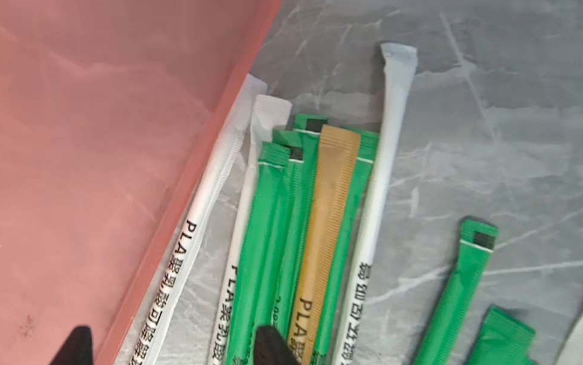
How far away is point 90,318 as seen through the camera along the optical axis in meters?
0.174

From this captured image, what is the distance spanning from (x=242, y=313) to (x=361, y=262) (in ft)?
0.168

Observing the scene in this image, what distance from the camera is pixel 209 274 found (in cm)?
17.9

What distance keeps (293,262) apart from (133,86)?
0.319 feet

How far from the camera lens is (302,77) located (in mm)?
174

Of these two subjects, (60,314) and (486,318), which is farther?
(486,318)

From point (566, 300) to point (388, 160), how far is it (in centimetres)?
8.1

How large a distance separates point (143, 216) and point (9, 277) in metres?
0.069

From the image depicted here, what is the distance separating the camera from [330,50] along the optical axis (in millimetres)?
174

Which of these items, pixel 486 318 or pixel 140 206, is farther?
pixel 486 318

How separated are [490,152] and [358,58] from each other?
6.0 cm

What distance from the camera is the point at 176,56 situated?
165 mm

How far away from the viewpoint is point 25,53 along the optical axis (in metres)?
0.155

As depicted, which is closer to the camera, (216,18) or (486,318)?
(216,18)

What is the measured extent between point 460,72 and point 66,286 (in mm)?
186

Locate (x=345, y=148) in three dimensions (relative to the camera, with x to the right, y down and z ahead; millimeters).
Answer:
(19, -13, 174)

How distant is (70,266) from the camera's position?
170 mm

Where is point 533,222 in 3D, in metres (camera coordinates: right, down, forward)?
(0.087, 0.012, 0.191)

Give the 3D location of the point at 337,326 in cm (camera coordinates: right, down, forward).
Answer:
(1.5, 5.4, 18.8)

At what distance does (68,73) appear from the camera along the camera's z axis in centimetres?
15.9

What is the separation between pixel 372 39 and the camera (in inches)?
6.89
